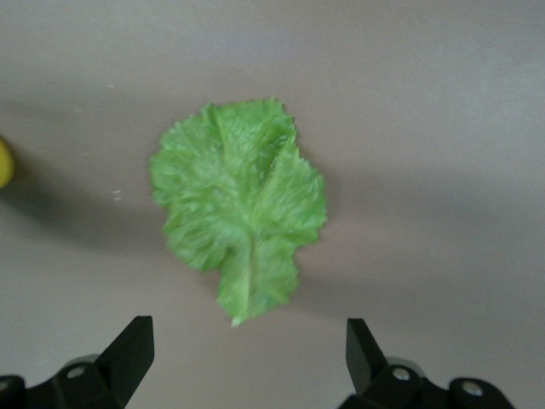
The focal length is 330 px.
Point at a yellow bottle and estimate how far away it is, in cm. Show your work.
Location: (6, 159)
Endpoints: (6, 146), (6, 184)
Size in the image = 184 - 146 = 38 px
Real size: about 2.8 cm
Distance = focal length * real size / size in the image = 330 * 2.8 / 38 = 24.3 cm
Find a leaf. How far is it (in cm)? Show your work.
Location: (233, 183)
Endpoints: (197, 115), (288, 299)
Size in the image = sqrt((288 - 197)^2 + (299 - 115)^2) = 205 px
Real size: about 14.7 cm
Distance = focal length * real size / size in the image = 330 * 14.7 / 205 = 23.7 cm
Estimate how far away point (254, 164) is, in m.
0.21
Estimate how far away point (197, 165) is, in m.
0.22
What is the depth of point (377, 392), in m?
0.10
